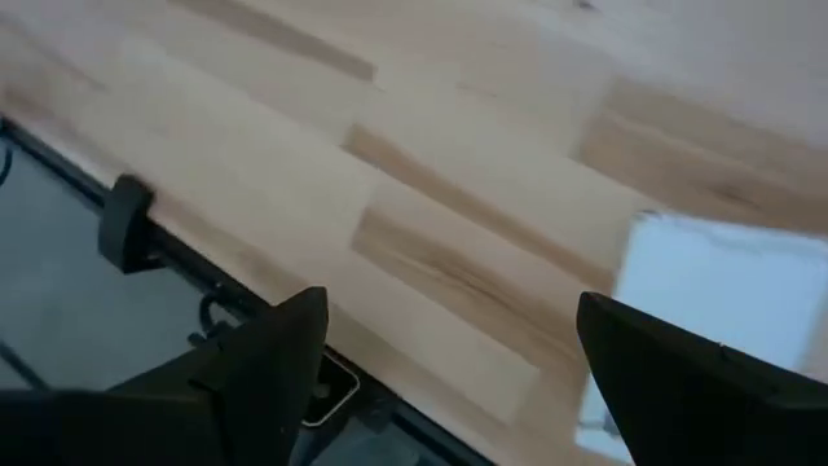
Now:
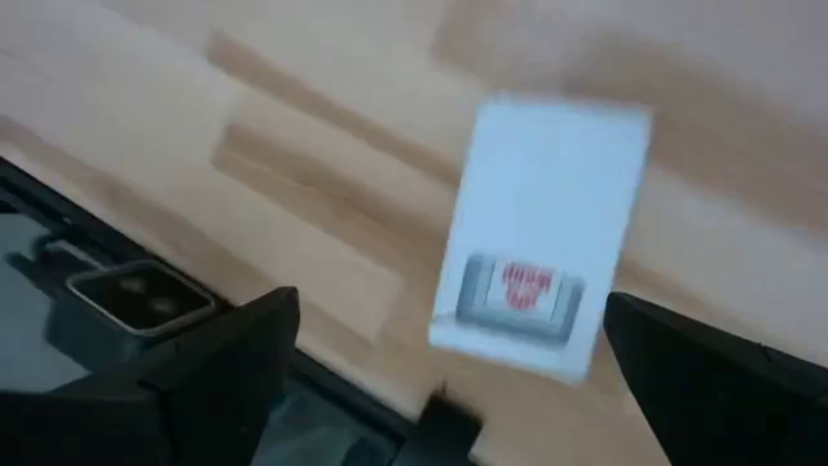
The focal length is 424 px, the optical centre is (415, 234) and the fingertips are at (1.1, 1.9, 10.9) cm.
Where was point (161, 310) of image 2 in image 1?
[323, 397]
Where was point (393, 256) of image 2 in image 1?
[530, 349]
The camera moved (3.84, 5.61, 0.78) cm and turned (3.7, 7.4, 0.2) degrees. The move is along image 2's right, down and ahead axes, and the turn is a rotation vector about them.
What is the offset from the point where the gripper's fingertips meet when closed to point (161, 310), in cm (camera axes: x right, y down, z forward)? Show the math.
Same point in image 1: (323, 397)
Lens distortion: small
Without the rotation = (323, 397) rotated by (-3.7, -7.4, -0.2) degrees = (261, 437)
Disparity in y = 437 - 310 = 127 px
Pixels from centre = 437 - 234 = 203 px
Depth = (focal length * move down - pixels from centre * move ahead) / disparity = (424 * 5.61 - 203 * 0.78) / 127 = (2378.64 - 158.34) / 127 = 2220.3 / 127 = 17.5 cm
Right of the camera = (x - centre x) * depth / focal length = (161 - 415) * 17.5 / 424 = -10.5 cm
Down from the camera = (y - centre y) * depth / focal length = (310 - 234) * 17.5 / 424 = 3.1 cm
From the fingertips = (right, down, depth) - fingertips = (-10.5, 3.1, 17.5) - (1.1, 1.9, 10.9) = (-11.6, 1.2, 6.6) cm
Between the fingers? no
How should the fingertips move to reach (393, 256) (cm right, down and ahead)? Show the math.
Same point in image 1: (530, 349)
Lens distortion: small
Without the rotation = (530, 349) rotated by (-3.7, -7.4, -0.2) degrees = (475, 375)
Disparity in y = 375 - 256 = 119 px
Pixels from centre = 375 - 234 = 141 px
Depth = (focal length * move down - pixels from centre * move ahead) / disparity = (424 * 5.61 - 141 * 0.78) / 119 = (2378.64 - 109.98) / 119 = 2268.66 / 119 = 19.1 cm
Right of the camera = (x - centre x) * depth / focal length = (393 - 415) * 19.1 / 424 = -1.0 cm
Down from the camera = (y - centre y) * depth / focal length = (256 - 234) * 19.1 / 424 = 1.0 cm
From the fingertips = (right, down, depth) - fingertips = (-1.0, 1.0, 19.1) - (1.1, 1.9, 10.9) = (-2.1, -0.9, 8.2) cm
Between the fingers? no
